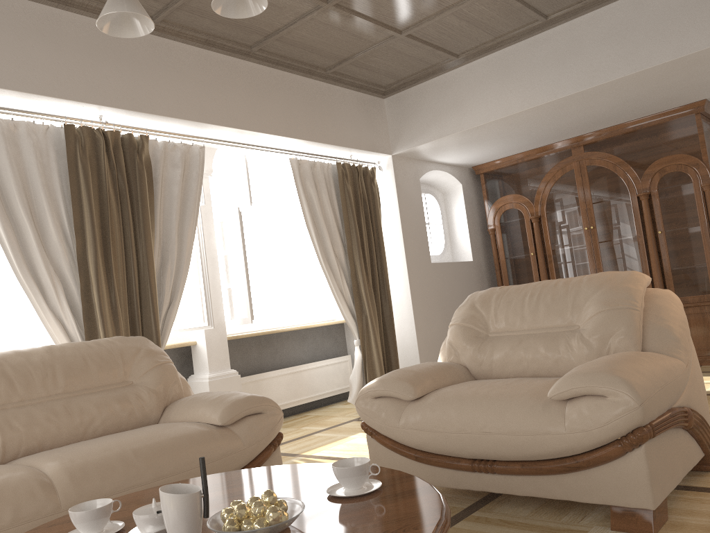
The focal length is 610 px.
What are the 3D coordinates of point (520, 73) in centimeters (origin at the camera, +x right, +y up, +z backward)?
(134, 156, -499)

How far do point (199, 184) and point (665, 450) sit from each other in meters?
3.36

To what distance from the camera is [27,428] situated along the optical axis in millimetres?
2532

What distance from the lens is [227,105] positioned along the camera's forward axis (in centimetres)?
447

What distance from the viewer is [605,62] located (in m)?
4.54

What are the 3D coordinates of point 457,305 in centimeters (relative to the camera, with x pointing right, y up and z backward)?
(106, -40, -635)

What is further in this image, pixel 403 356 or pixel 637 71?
pixel 403 356

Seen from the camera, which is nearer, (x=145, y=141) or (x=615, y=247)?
(x=145, y=141)

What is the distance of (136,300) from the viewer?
384 cm

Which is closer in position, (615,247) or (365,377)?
(365,377)

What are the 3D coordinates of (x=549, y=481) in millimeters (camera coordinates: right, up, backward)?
(725, -803, -2293)

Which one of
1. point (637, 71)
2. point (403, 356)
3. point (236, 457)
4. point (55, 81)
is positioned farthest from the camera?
point (403, 356)

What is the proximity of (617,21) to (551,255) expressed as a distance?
8.24ft

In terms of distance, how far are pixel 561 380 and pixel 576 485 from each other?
375 millimetres

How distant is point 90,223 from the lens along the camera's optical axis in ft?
11.9

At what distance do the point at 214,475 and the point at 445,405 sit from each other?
101 centimetres

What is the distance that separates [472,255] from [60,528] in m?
5.54

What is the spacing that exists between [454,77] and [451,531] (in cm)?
410

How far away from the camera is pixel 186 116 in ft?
13.7

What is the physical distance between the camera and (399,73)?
5443 mm

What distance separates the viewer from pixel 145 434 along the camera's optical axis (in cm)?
253

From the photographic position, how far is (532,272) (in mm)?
6499

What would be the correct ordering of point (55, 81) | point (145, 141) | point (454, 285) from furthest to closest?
point (454, 285) > point (145, 141) > point (55, 81)
